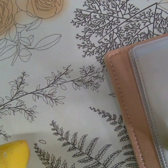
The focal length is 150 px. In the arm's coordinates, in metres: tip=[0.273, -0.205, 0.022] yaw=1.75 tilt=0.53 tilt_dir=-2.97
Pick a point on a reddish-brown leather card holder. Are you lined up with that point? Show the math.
Reddish-brown leather card holder: pixel (126, 114)
Going straight down, the gripper lands at: (102, 142)
Gap right in the picture ≈ 0.017 m
Gap up in the picture ≈ 0.019 m
Picture right, in the arm's axes = (cos(yaw), sin(yaw)) = (cos(1.75), sin(1.75)) = (-0.178, 0.984)
Picture up, in the arm's axes = (-sin(yaw), cos(yaw)) = (-0.984, -0.178)
Move = gap right * picture right + gap up * picture up = 0.017 * (-0.178, 0.984) + 0.019 * (-0.984, -0.178) = (-0.022, 0.013) m
New position = tip + move = (0.273, -0.205) + (-0.022, 0.013) = (0.251, -0.192) m
Length of the move = sqrt((-0.022)^2 + 0.013^2) = 0.026 m
Lined up (within 0.02 m)? 0.026 >= 0.02, so no
